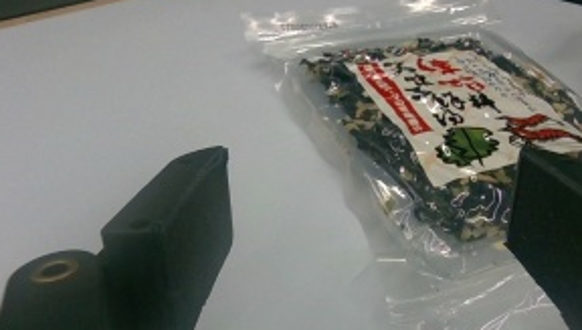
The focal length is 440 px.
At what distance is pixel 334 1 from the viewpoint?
0.433m

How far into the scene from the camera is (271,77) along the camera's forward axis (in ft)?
1.006

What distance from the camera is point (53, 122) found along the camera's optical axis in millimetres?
266

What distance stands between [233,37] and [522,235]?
30.6cm

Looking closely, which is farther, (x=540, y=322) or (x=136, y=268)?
(x=540, y=322)

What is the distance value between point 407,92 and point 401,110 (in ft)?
0.069

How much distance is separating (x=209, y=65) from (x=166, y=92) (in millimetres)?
45

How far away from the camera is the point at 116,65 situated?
32.3 cm

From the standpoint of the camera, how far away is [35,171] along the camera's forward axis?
0.756 ft

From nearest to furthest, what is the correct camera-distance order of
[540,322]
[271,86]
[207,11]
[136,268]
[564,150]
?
[136,268] → [540,322] → [564,150] → [271,86] → [207,11]

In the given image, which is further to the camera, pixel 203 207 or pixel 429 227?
pixel 429 227

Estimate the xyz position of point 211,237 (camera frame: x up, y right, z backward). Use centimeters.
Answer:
(-1.5, -1.6, -9.3)

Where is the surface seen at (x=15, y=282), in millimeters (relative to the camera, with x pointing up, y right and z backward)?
(-18, -41, -71)

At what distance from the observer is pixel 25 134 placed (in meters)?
0.256

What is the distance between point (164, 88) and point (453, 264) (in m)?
0.212

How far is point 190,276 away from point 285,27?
0.926 feet

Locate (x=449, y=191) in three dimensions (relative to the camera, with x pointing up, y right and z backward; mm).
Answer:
(-12, 71, -190)

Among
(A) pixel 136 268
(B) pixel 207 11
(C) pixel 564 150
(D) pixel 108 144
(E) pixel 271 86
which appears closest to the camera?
(A) pixel 136 268

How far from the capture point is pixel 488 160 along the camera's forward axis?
0.664 ft

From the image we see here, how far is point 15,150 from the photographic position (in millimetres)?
244

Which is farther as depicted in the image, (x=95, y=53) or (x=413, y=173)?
(x=95, y=53)

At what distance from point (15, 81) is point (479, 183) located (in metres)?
0.289

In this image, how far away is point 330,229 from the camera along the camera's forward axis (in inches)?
7.59
